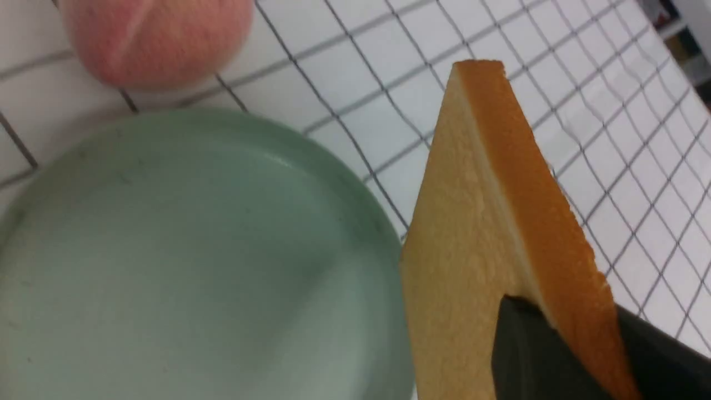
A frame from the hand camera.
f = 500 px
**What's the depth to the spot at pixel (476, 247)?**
Maybe 15.0 cm.

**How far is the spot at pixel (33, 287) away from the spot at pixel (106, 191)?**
About 4.8 cm apart.

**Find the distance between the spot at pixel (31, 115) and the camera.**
About 21.5 cm from the camera.

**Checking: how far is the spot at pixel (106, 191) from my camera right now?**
Estimated at 21.8 cm.

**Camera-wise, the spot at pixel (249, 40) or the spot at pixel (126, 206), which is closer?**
The closer one is the spot at pixel (126, 206).

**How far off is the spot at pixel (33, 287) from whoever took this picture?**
19.4 cm from the camera.

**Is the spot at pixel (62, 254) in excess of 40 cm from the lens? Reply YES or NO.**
NO.

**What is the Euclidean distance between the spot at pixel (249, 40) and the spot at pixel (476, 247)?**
Somewhere around 20.1 cm.

